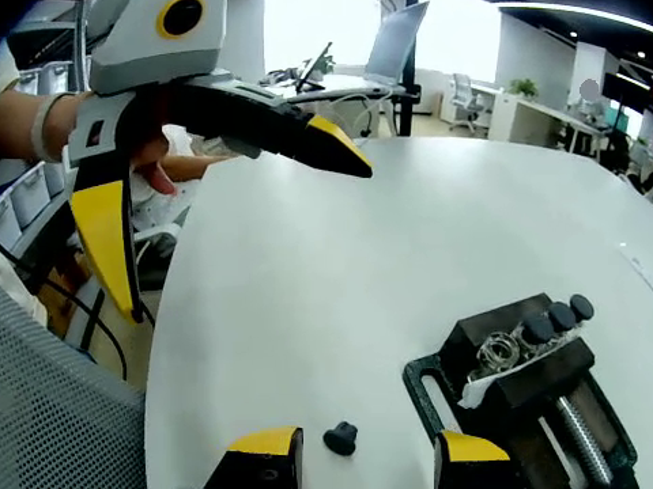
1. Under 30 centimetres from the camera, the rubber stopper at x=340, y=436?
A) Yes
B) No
A
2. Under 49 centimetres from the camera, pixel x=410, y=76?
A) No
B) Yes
A
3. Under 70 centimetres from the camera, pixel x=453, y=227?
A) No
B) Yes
B
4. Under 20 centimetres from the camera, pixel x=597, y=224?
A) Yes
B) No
B
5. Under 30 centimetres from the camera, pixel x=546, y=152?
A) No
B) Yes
A
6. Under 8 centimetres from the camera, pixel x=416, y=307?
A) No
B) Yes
A
